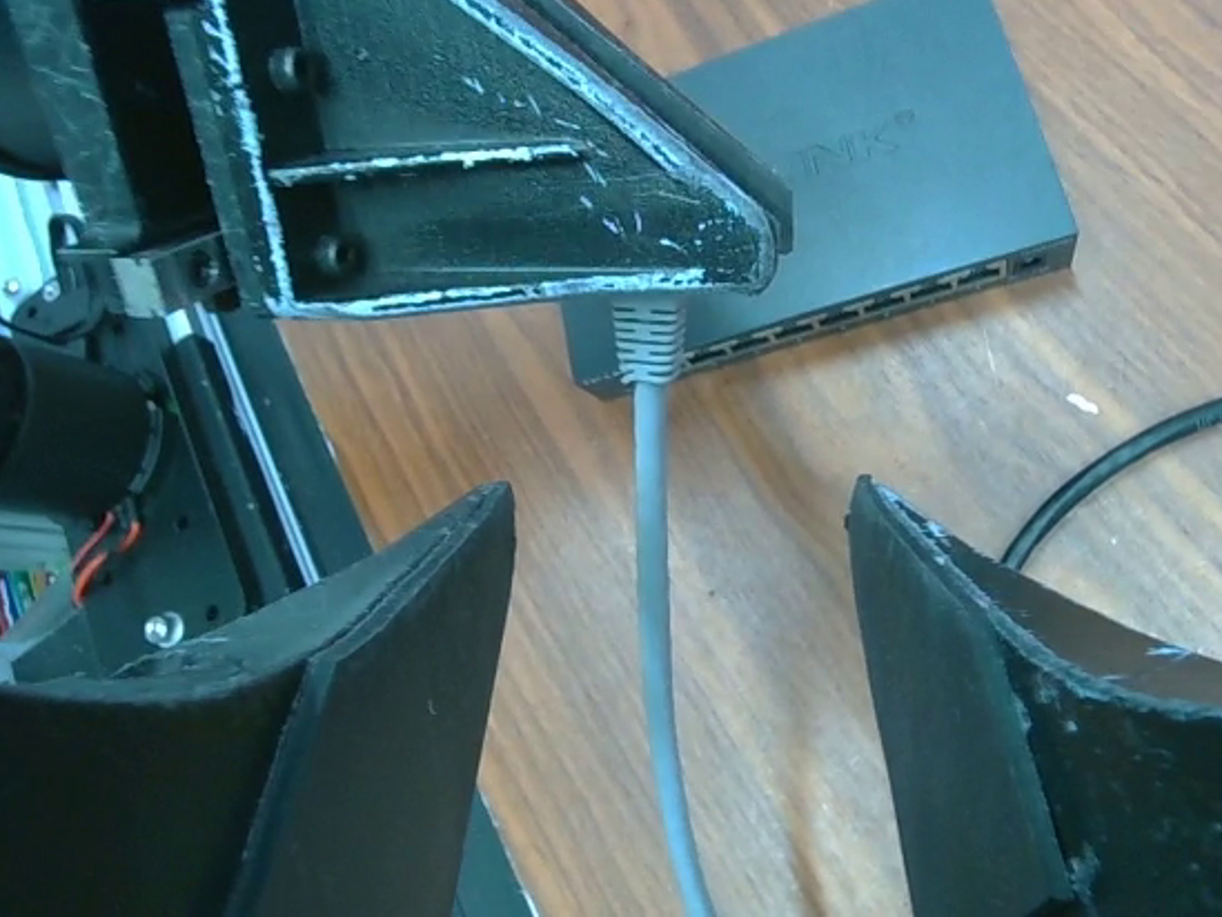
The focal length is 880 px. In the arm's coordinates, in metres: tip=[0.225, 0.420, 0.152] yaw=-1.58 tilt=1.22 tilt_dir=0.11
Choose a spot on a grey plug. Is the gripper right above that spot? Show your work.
Grey plug: at (651, 337)
Where the gripper would land: (816, 584)
Error right in the image ~ -0.003 m
Error up in the image ~ 0.028 m
Image right, in the arm's axes = (cos(yaw), sin(yaw)) = (cos(-1.58), sin(-1.58)) = (-0.009, -1.000)
Image up, in the arm's axes = (-sin(yaw), cos(yaw)) = (1.000, -0.009)
Move = error right * image right + error up * image up = -0.003 * (-0.009, -1.000) + 0.028 * (1.000, -0.009) = (0.028, 0.003) m
Goal = tip + move = (0.225, 0.420) + (0.028, 0.003) = (0.253, 0.423) m
Distance to move = sqrt(0.028**2 + 0.003**2) = 0.028 m
Lined up (within 0.02 m)? 0.028 >= 0.02, so no
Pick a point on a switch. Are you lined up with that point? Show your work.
Switch: at (891, 141)
Where the gripper would land: (816, 584)
Error right in the image ~ 0.036 m
Error up in the image ~ 0.129 m
Image right, in the arm's axes = (cos(yaw), sin(yaw)) = (cos(-1.58), sin(-1.58)) = (-0.009, -1.000)
Image up, in the arm's axes = (-sin(yaw), cos(yaw)) = (1.000, -0.009)
Move = error right * image right + error up * image up = 0.036 * (-0.009, -1.000) + 0.129 * (1.000, -0.009) = (0.129, -0.037) m
Goal = tip + move = (0.225, 0.420) + (0.129, -0.037) = (0.354, 0.383) m
Distance to move = sqrt(0.129**2 + (-0.037)**2) = 0.134 m
Lined up (within 0.02 m)? 0.134 >= 0.02, so no
